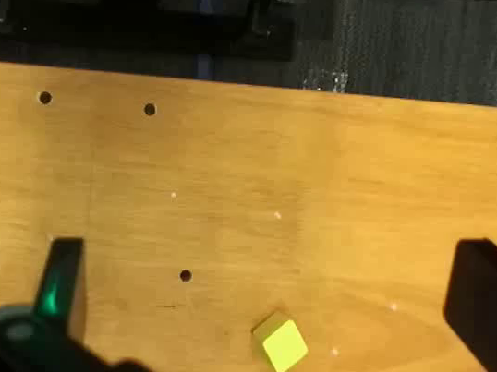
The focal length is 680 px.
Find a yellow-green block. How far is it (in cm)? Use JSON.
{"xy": [278, 335], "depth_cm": 51.5}
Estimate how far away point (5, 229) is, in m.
0.521
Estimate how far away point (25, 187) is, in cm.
51.9
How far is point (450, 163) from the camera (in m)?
0.529
